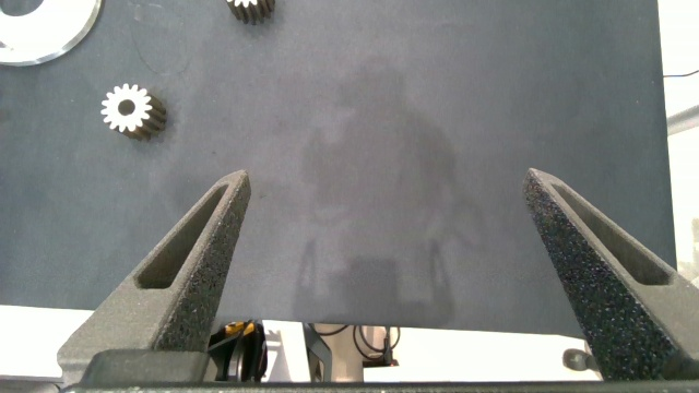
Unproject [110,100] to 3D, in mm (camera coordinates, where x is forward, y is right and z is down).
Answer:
(294, -204, -80)

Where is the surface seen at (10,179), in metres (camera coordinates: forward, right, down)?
(0.312, -0.304, -0.015)

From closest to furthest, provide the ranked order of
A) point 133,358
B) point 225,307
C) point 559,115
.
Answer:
point 133,358
point 225,307
point 559,115

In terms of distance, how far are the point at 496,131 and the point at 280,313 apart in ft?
0.81

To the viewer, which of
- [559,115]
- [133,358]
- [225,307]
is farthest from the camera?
[559,115]

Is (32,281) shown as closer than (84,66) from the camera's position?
Yes

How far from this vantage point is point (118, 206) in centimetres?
30.8

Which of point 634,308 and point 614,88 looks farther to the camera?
point 614,88

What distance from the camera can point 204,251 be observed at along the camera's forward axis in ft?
0.29

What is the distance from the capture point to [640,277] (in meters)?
0.08

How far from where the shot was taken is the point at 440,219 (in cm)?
30.6

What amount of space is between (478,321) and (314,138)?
211 millimetres

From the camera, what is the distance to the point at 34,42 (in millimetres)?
319

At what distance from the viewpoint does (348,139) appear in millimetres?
315

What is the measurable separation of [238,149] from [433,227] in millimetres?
184

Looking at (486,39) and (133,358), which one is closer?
(133,358)

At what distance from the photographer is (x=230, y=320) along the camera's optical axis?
0.969 ft

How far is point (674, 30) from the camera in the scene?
0.33m

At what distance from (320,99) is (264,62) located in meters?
0.06

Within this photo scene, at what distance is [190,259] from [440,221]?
249mm

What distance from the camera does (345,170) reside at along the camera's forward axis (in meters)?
0.31

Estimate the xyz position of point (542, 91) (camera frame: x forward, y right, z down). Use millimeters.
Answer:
(320, 171, -96)

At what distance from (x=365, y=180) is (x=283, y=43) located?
15.0 cm
